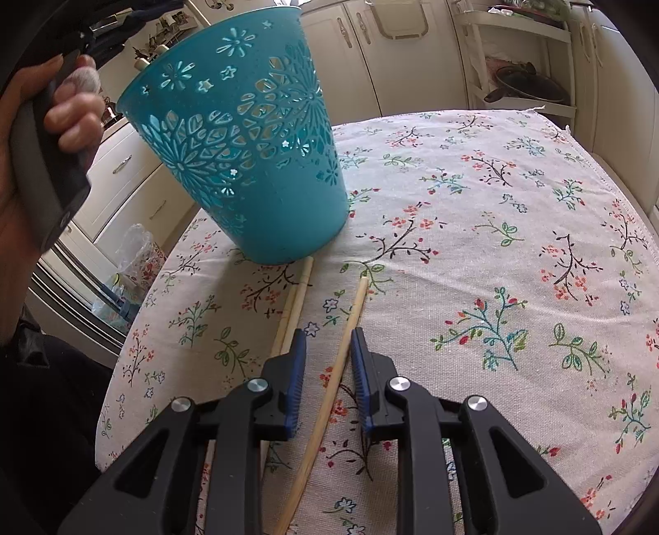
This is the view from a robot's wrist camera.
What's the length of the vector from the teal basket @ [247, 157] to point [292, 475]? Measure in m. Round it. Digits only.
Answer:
0.16
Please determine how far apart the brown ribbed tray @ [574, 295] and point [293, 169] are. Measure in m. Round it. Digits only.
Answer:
not in view
